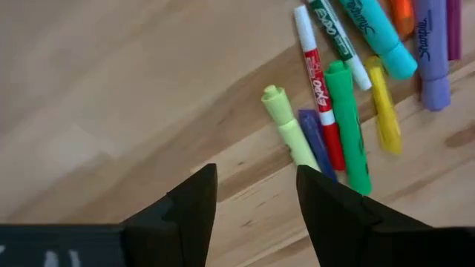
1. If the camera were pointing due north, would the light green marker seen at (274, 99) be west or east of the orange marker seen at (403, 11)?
West.
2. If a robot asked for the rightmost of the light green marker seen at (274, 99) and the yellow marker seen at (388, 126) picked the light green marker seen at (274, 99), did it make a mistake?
Yes.
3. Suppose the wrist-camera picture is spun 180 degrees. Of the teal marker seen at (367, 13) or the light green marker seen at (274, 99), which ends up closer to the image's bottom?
The teal marker.
